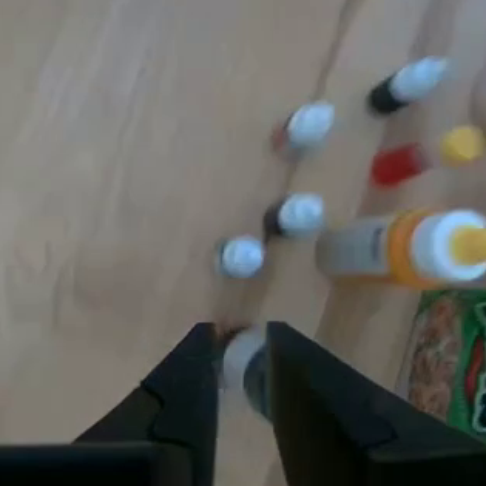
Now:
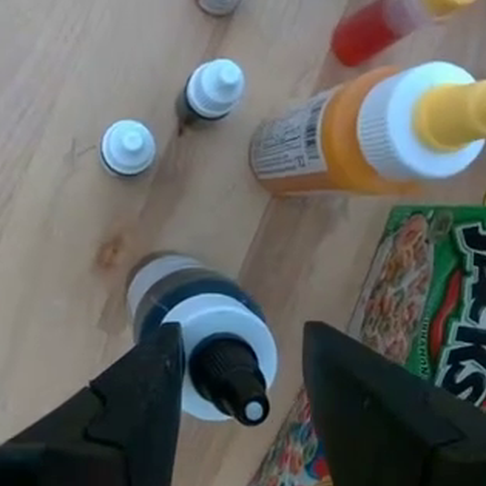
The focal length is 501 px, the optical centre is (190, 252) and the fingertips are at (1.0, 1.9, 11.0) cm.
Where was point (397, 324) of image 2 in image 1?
[438, 377]
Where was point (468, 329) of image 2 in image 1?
out of view
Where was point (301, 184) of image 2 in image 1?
[362, 279]
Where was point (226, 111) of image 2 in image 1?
[306, 230]
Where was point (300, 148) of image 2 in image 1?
[364, 258]
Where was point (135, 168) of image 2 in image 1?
[248, 274]
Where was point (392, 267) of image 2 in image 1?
[429, 335]
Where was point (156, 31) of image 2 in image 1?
[248, 172]
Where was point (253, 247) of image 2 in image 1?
[323, 322]
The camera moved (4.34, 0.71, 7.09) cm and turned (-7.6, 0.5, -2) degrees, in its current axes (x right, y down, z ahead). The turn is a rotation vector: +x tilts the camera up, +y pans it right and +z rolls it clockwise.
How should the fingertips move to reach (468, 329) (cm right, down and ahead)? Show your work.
Match in image 1: out of view, so can't triangulate
Depth by eye ≈ 15.3 cm
Right of the camera = (x - centre x) × depth / focal length = (468 - 190) × 15.3 / 501 = 8.5 cm
Down from the camera = (y - centre y) × depth / focal length = (329 - 252) × 15.3 / 501 = 2.4 cm
Offset = (right, down, depth) - fingertips = (8.5, 2.4, 15.3) - (1.0, 1.9, 11.0) = (7.5, 0.5, 4.3) cm
Between the fingers? no
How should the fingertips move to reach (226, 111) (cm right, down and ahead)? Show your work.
Match in image 1: (306, 230)
Lens distortion: small
With the camera's turn undone = (306, 230) rotated by (7.6, -0.5, 2) degrees = (305, 167)
Disparity in x = 305 - 226 = 79 px
Pixels from centre = 305 - 190 = 115 px
Depth = (focal length × move right - pixels from centre × move ahead) / disparity = (501 × 4.34 - 115 × 7.09) / 79 = (2174.34 - 815.35) / 79 = 1358.99 / 79 = 17.2 cm
Right of the camera = (x - centre x) × depth / focal length = (226 - 190) × 17.2 / 501 = 1.2 cm
Down from the camera = (y - centre y) × depth / focal length = (111 - 252) × 17.2 / 501 = -4.8 cm
Offset = (right, down, depth) - fingertips = (1.2, -4.8, 17.2) - (1.0, 1.9, 11.0) = (0.2, -6.7, 6.2) cm
Between the fingers? no
